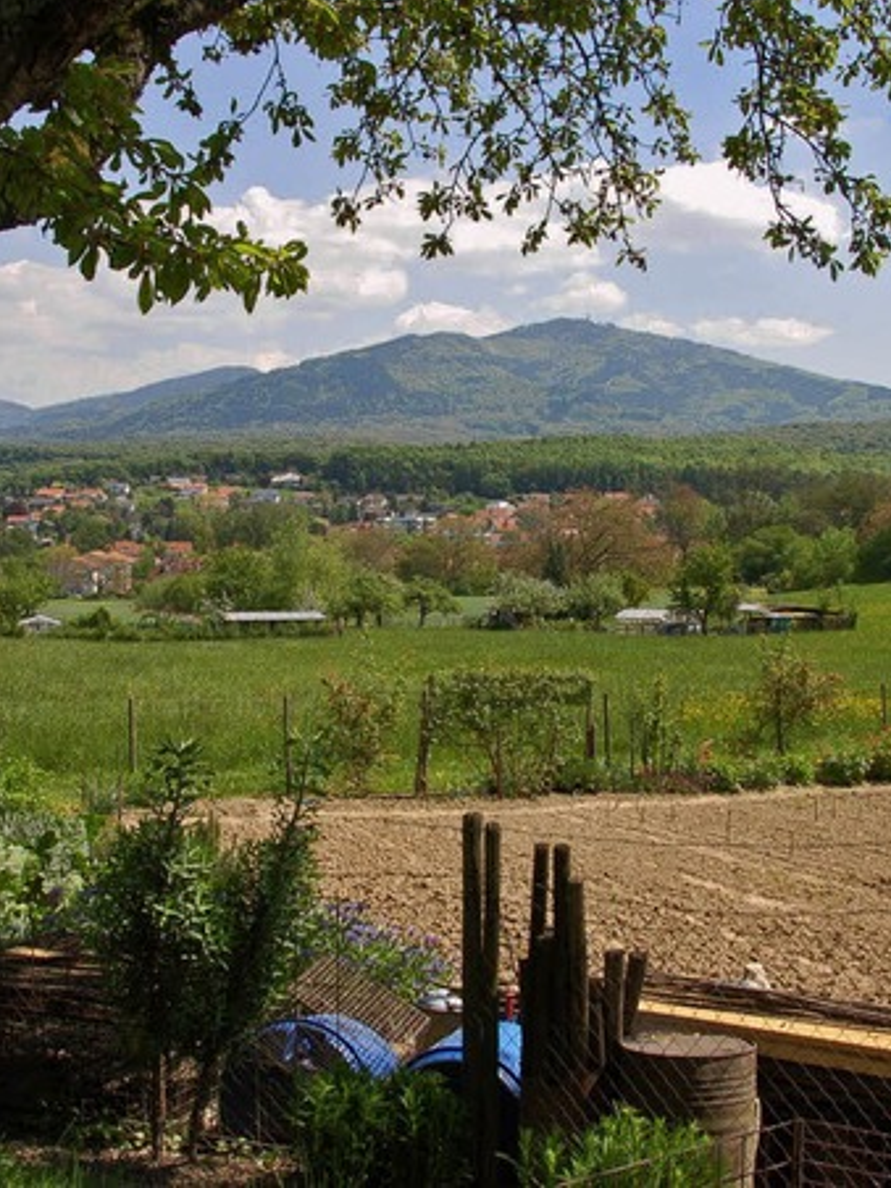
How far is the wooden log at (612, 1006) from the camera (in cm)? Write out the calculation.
Edge pixels: (611, 948), (612, 1060)
Real span ≈ 37.8 cm
Apparent span = √((612 − 611)² + (1060 − 948)²) = 112 px
Focal length ≈ 1340 px
Distance from the camera = focal length × real span ÷ apparent span = 1340 × 37.8 ÷ 112 = 452.2 cm
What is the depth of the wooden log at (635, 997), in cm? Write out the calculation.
Edge pixels: (638, 950), (626, 1037)
Real span ≈ 30.2 cm
Apparent span = √((638 − 626)² + (1037 − 950)²) = 88 px
Distance from the camera = focal length × real span ÷ apparent span = 1340 × 30.2 ÷ 88 = 459.9 cm
